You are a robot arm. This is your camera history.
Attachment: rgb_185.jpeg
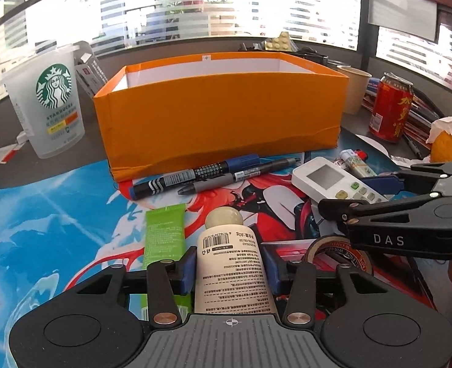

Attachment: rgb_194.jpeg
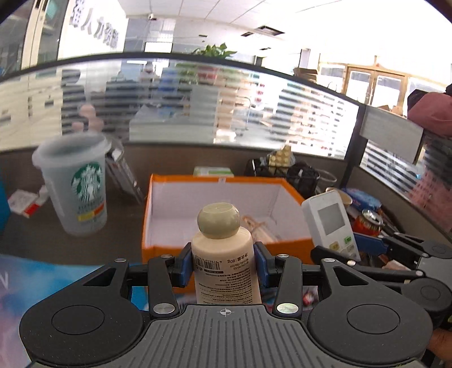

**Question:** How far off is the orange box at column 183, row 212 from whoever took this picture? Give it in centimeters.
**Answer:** 45.0 cm

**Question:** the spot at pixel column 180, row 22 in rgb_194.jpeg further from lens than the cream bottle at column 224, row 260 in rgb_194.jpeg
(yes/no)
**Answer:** yes

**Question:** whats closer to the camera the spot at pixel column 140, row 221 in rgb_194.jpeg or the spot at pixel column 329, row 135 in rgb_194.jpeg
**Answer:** the spot at pixel column 140, row 221 in rgb_194.jpeg

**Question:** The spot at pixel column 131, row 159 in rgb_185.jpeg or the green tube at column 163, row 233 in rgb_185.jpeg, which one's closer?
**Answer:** the green tube at column 163, row 233 in rgb_185.jpeg

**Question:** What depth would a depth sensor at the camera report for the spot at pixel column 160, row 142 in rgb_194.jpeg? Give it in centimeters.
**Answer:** 48.2 cm

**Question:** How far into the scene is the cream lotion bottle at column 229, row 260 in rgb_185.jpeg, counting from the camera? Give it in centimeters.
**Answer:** 12.2 cm

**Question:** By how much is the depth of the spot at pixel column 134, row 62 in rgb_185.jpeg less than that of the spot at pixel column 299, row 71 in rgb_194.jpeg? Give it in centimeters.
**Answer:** 364.3 cm

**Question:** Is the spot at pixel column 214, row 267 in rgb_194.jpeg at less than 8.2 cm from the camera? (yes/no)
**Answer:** no

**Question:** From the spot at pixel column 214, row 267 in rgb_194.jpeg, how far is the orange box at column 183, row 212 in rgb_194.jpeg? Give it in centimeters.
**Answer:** 34.7 cm

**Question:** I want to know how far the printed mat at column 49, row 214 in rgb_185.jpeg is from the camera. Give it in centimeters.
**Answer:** 20.5 cm

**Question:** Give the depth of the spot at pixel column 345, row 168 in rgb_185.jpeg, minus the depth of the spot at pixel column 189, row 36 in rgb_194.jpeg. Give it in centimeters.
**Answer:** -355.0 cm

